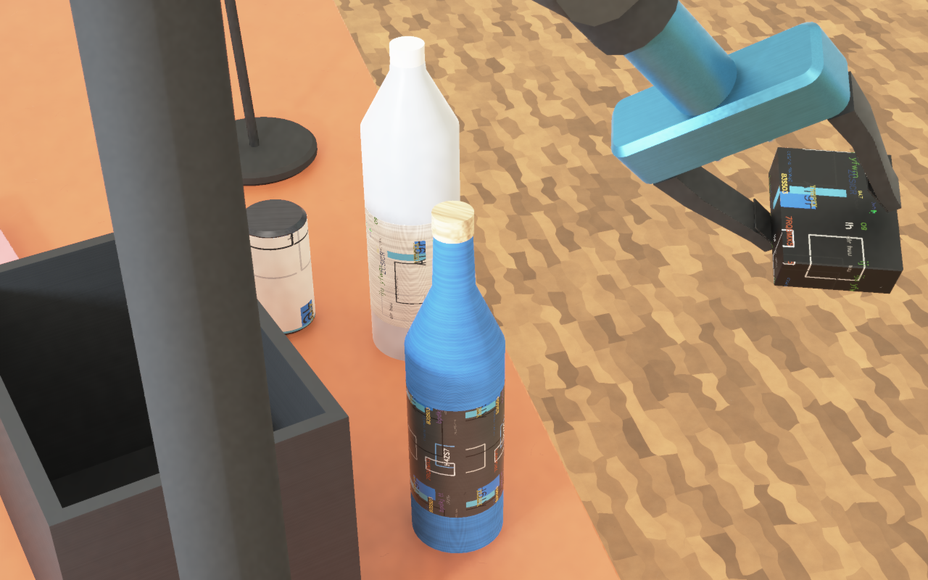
(1) need width of the box at column 830, row 225
In centimetres, please. Format: JSON
Solution: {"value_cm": 7.9}
(2) Please work out how wide the bottle at column 455, row 397 is. In centimetres, please. Format: JSON
Solution: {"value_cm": 7.3}
(3) the box at column 830, row 225 or the bottle at column 455, row 397 nearer to camera
Format: JSON
Solution: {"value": "box"}
(4) Depth of the can at column 282, row 262 from the viewer? In centimetres, please. Format: JSON
Solution: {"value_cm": 127.4}
